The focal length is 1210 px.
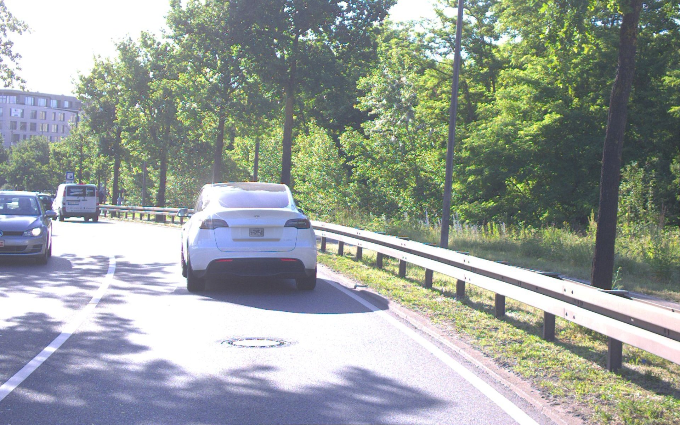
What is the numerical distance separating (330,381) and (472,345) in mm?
2373

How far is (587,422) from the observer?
25.8 feet

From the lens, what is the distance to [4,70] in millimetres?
36291

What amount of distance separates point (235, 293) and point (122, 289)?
6.25 ft

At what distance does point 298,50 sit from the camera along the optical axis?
3514cm

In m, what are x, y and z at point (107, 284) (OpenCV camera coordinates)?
(-3.63, 1.20, 19.10)

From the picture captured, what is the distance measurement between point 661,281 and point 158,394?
13513 mm

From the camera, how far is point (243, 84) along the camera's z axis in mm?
45370

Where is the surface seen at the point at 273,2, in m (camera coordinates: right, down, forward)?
(-1.75, -5.60, 33.31)

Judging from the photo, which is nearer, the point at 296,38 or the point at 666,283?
the point at 666,283

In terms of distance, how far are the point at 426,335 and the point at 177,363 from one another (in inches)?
124

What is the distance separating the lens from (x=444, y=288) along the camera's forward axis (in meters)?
17.7

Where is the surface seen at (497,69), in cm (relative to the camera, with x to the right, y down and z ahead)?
(737, -634, 5610)

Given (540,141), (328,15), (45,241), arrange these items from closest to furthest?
(45,241) → (328,15) → (540,141)

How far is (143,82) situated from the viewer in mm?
57229

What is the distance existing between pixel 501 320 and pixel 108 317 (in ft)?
15.3

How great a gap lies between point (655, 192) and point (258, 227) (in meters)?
20.0

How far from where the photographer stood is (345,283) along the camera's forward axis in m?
19.3

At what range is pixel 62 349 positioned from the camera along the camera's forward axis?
453 inches

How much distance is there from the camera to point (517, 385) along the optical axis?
9.32m

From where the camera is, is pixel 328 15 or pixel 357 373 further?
pixel 328 15

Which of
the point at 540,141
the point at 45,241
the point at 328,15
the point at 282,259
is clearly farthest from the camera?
the point at 540,141

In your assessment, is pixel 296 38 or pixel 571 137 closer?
pixel 296 38
